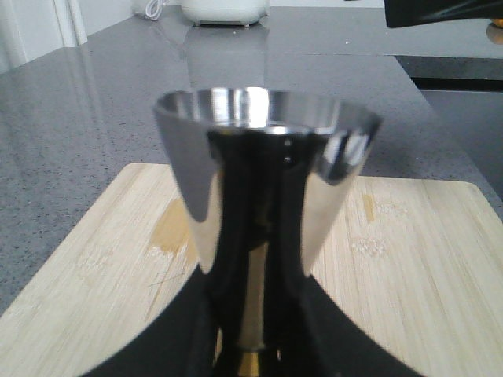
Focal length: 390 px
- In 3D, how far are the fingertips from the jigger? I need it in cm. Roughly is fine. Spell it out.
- seven centimetres
